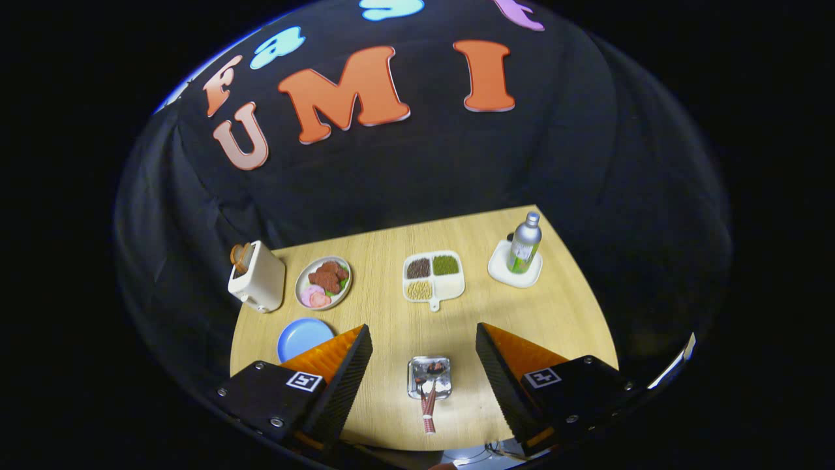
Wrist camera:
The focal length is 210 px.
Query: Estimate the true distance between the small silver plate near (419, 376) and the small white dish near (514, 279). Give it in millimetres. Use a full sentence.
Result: The small silver plate near (419, 376) and the small white dish near (514, 279) are 337 millimeters apart.
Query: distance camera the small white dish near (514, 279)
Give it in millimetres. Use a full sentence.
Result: The small white dish near (514, 279) sits 490 millimeters from the camera.
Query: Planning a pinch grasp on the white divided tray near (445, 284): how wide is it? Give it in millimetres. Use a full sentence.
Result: The breadth of the white divided tray near (445, 284) is about 159 millimeters.
